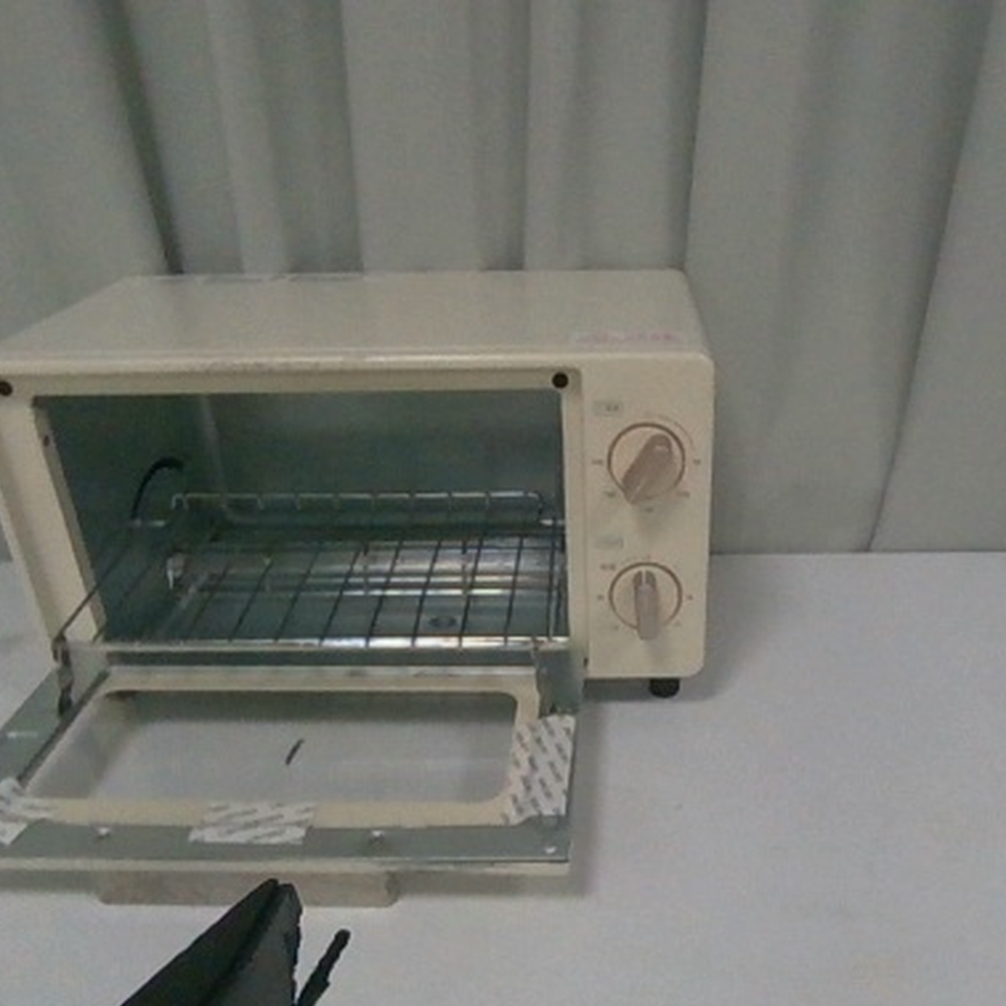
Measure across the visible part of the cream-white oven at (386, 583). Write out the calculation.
Actual size ≈ 34.6 cm
Endpoints: (25, 580), (704, 587)
Size in pixels = √((704 − 25)² + (587 − 580)²) = 679 px
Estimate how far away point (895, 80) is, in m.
0.599
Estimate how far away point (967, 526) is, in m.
0.734
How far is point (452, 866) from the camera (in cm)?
44.7
